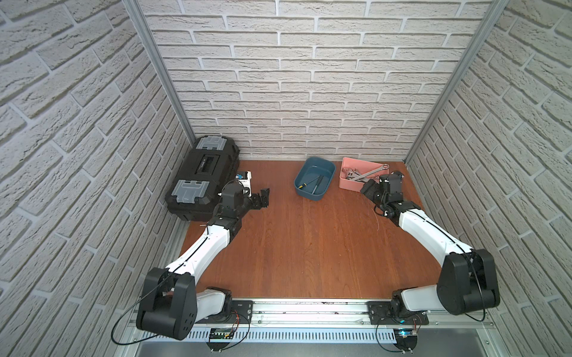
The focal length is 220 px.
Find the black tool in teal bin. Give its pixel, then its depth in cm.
(318, 178), 114.5 cm
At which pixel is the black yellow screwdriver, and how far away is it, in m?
(304, 184), 1.104 m
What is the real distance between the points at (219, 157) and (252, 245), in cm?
42.6
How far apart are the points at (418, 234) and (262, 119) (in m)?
0.830
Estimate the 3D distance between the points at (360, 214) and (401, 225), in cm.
40.5
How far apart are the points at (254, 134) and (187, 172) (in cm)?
38.6
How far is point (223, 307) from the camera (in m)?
0.650
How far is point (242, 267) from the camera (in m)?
0.858
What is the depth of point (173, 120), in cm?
99.1
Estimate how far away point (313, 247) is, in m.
0.910
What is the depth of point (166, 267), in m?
0.450
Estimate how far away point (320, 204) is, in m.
1.041
